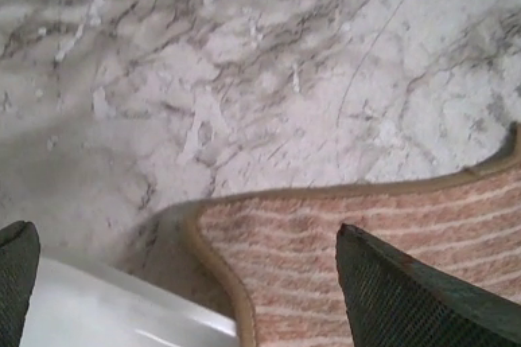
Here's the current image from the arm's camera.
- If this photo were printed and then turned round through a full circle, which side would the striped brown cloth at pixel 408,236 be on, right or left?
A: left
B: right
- B
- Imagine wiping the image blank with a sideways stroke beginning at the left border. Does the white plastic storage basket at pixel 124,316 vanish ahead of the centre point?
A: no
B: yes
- B
